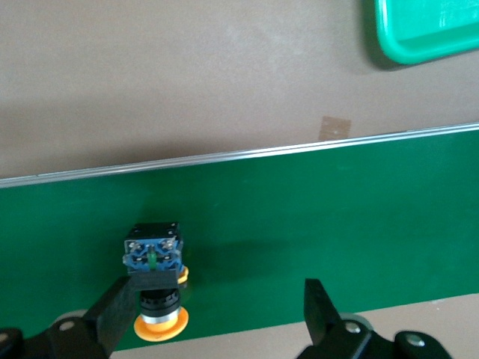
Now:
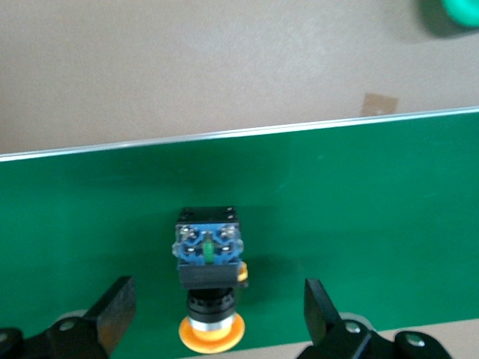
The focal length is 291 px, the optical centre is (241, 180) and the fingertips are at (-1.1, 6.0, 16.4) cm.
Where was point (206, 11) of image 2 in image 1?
[185, 51]
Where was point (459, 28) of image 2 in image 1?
[396, 63]
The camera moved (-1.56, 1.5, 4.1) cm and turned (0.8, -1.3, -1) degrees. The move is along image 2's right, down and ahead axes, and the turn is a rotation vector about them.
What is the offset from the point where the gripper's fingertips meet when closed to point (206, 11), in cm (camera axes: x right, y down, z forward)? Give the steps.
Match in image 1: (185, 51)
Lens distortion: small
With the camera's turn undone = (185, 51) rotated by (-0.8, 1.3, 1) degrees = (194, 55)
Parallax in y = 55 - 11 = 44 px
Pixels from centre = 55 - 180 = -125 px
Depth = (focal length × move down - pixels from centre × move ahead) / parallax = (291 × 1.5 - (-125) × 4.1) / 44 = (436.5 - (-512.5)) / 44 = 949 / 44 = 21.6 cm
Right of the camera ≈ -2.6 cm
Down from the camera ≈ -12.8 cm
Offset = (right, down, depth) - fingertips = (-2.6, -12.8, 21.6) - (-1.1, 6.0, 16.4) = (-1.5, -18.8, 5.2) cm
Would closing now pinch that exact spot? no
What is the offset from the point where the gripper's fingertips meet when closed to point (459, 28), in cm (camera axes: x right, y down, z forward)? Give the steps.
Match in image 1: (396, 63)
Lens distortion: small
With the camera's turn undone = (396, 63) rotated by (-0.8, 1.3, 1) degrees = (406, 69)
Parallax in x = 406 - 459 = -53 px
Pixels from centre = 406 - 241 = 165 px
Depth = (focal length × move right - pixels from centre × move ahead) / parallax = (291 × (-1.56) - 165 × 4.1) / (-53) = (-453.96 - 676.5) / (-53) = -1130.46 / (-53) = 21.3 cm
Right of the camera ≈ 16.1 cm
Down from the camera ≈ -11.3 cm
Offset = (right, down, depth) - fingertips = (16.1, -11.3, 21.3) - (-1.1, 6.0, 16.4) = (17.2, -17.3, 4.9) cm
Would closing now pinch that exact spot? no
